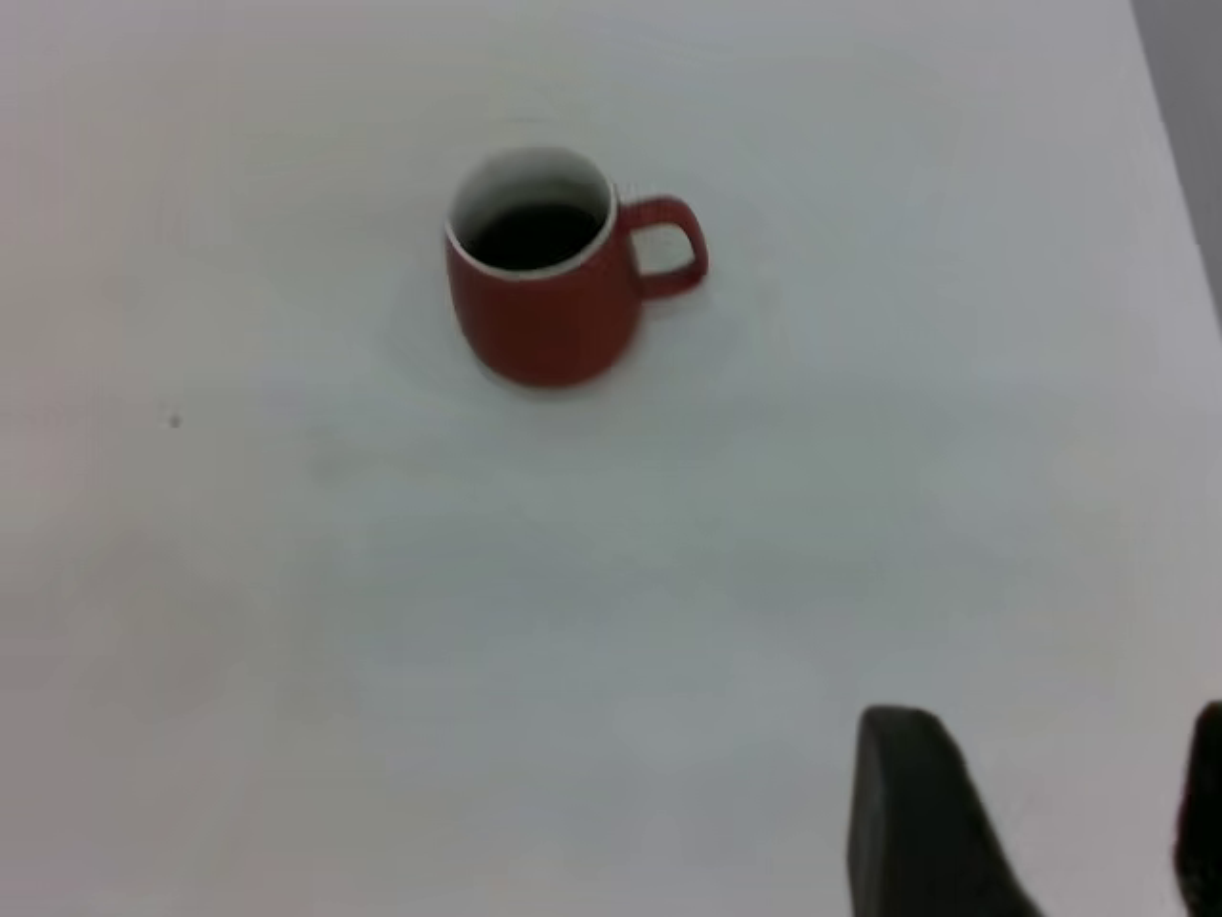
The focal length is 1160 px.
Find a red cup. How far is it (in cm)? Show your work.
Position in the image: (548, 325)
Edge pixels: (479, 170), (633, 335)
Size in the image = √((633 − 479)² + (335 − 170)²) = 226 px
True size ≈ 10.8 cm
Depth = focal length × true size / size in the image = 1160 × 10.8 / 226 = 55.4 cm
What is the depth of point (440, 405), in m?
0.590
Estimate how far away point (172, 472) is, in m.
0.582
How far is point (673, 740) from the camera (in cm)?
50.1
